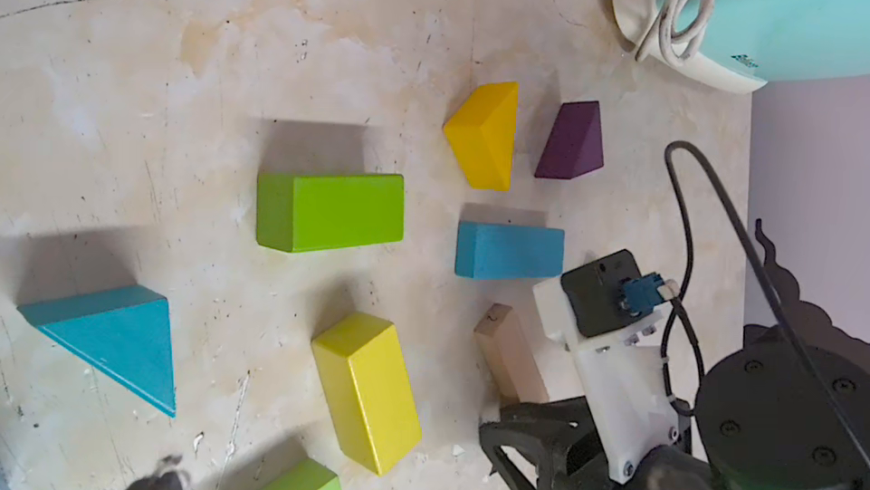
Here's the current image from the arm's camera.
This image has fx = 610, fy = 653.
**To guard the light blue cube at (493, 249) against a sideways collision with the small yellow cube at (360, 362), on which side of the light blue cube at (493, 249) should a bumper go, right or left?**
left

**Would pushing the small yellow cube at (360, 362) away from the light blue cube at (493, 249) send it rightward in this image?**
no

